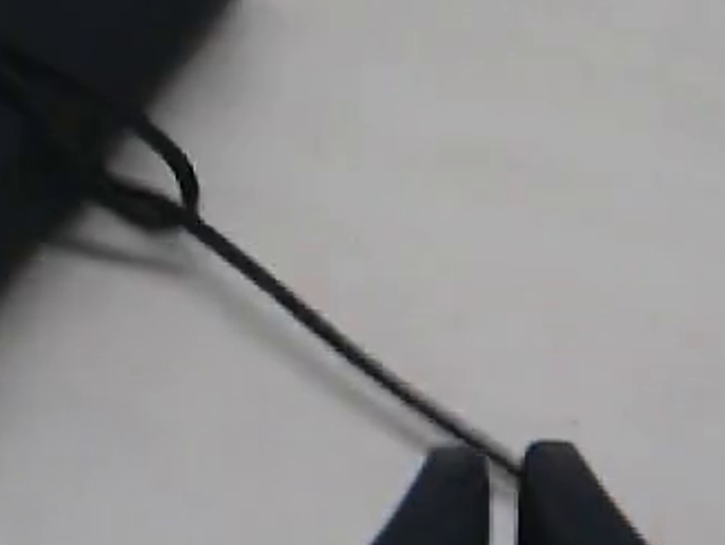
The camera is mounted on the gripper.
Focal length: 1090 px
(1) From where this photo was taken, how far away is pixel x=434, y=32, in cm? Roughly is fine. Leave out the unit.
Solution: 53
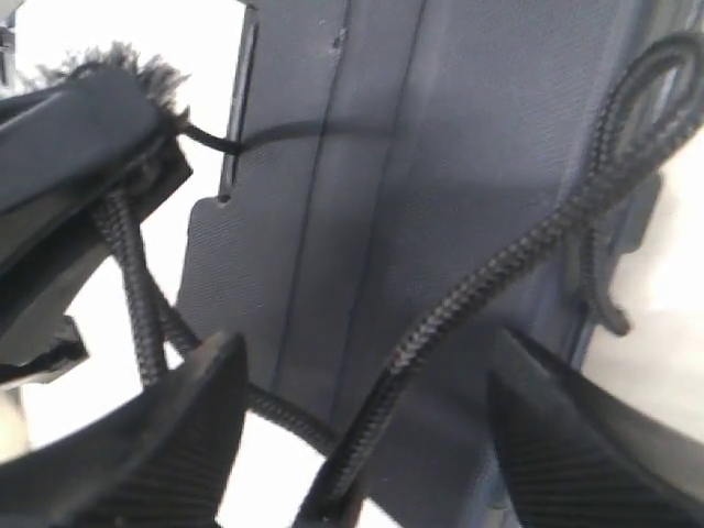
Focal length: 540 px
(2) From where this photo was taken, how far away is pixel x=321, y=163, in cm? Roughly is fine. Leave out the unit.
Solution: 23
